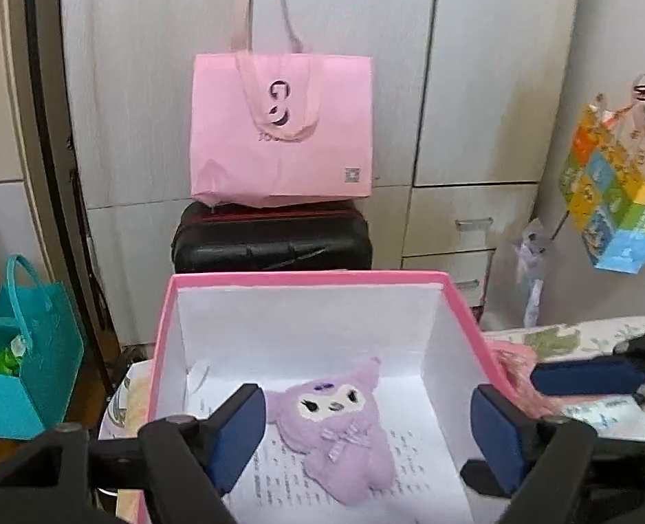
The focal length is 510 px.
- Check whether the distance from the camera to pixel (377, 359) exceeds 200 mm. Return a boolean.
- true
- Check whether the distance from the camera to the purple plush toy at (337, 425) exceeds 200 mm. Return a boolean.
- true
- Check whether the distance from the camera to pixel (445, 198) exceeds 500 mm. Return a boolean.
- true
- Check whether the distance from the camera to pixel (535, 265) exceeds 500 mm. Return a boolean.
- true
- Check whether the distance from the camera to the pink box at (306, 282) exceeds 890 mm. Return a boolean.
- false
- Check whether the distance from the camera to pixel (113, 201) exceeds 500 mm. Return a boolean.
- true
